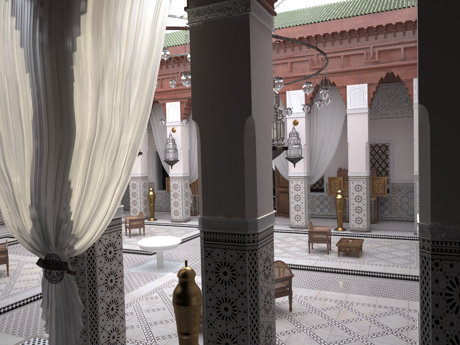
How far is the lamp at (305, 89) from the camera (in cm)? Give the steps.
Endpoints: (306, 78), (304, 112)
Real size: about 34.3 cm
Size in the image = sqrt((306 - 304)^2 + (112 - 78)^2) = 34 px
Focal length: about 400 px
Depth = focal length * real size / size in the image = 400 * 34.3 / 34 = 403.5 cm
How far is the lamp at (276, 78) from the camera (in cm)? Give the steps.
Endpoints: (277, 41), (277, 91)
Real size: about 32.8 cm
Size in the image = 91 - 41 = 50 px
Depth = focal length * real size / size in the image = 400 * 32.8 / 50 = 262.4 cm
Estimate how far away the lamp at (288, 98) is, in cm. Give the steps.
Endpoints: (287, 87), (289, 115)
Real size: about 31.2 cm
Size in the image = sqrt((289 - 287)^2 + (115 - 87)^2) = 28 px
Depth = focal length * real size / size in the image = 400 * 31.2 / 28 = 445.7 cm
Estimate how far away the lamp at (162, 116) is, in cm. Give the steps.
Endpoints: (162, 99), (162, 126)
Real size: about 35.9 cm
Size in the image = 126 - 99 = 27 px
Depth = focal length * real size / size in the image = 400 * 35.9 / 27 = 531.9 cm
